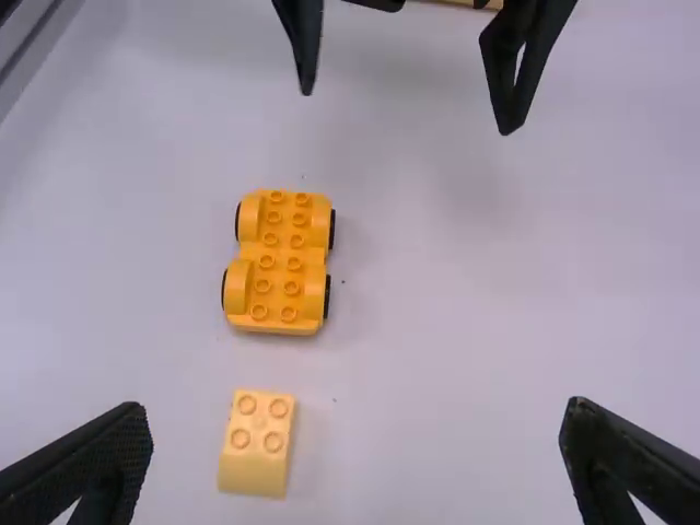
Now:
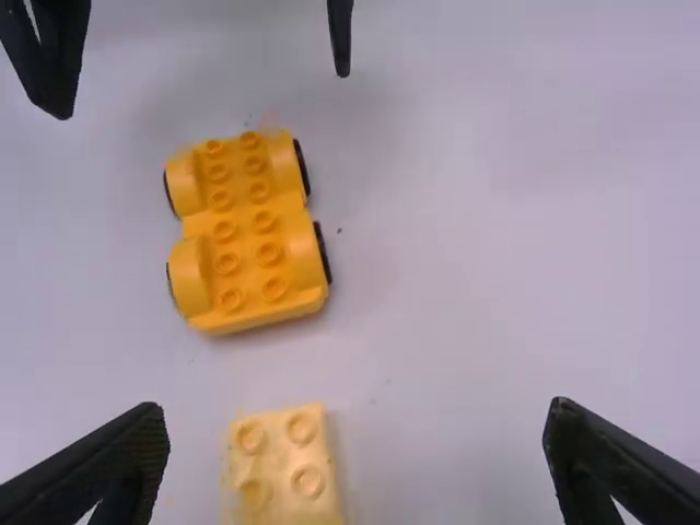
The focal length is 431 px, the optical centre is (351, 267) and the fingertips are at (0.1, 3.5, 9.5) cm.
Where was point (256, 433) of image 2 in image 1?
[251, 402]
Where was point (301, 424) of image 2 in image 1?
[279, 406]
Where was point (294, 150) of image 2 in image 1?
[330, 217]
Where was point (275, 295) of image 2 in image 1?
[287, 317]
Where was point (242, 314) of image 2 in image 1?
[263, 323]
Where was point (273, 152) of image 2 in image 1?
[315, 214]
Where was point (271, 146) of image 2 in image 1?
[315, 209]
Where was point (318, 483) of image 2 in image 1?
[279, 444]
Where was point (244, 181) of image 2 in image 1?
[290, 229]
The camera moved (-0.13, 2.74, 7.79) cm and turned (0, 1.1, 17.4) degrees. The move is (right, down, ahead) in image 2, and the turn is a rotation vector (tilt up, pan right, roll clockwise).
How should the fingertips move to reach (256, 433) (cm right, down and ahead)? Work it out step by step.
Same point in image 1: (251, 402)
Lens distortion: small
Without the rotation = (251, 402) rotated by (0, -1.1, -17.4) degrees = (288, 428)
Parallax in x = 288 - 256 = 32 px
Pixels from centre = 288 - 351 = -63 px
Depth = (focal length * move right - pixels from centre * move ahead) / parallax = (431 * (-0.13) - (-63) * 7.79) / 32 = (-56.03 - (-490.77)) / 32 = 434.74 / 32 = 13.6 cm
Right of the camera = (x - centre x) * depth / focal length = (256 - 351) * 13.6 / 431 = -3.0 cm
Down from the camera = (y - centre y) * depth / focal length = (433 - 267) * 13.6 / 431 = 5.2 cm
Offset = (right, down, depth) - fingertips = (-3.0, 5.2, 13.6) - (0.1, 3.5, 9.5) = (-3.1, 1.7, 4.1) cm
Between the fingers? no
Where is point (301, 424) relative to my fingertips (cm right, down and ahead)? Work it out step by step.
Same point in image 1: (279, 406)
Lens distortion: small, but the parallax is too slight for a reliable depth
Depth: about 14.2 cm
Right of the camera = (x - centre x) * depth / focal length = (301 - 351) * 14.2 / 431 = -1.6 cm
Down from the camera = (y - centre y) * depth / focal length = (424 - 267) * 14.2 / 431 = 5.2 cm
Offset = (right, down, depth) - fingertips = (-1.6, 5.2, 14.2) - (0.1, 3.5, 9.5) = (-1.7, 1.7, 4.7) cm
Between the fingers? no
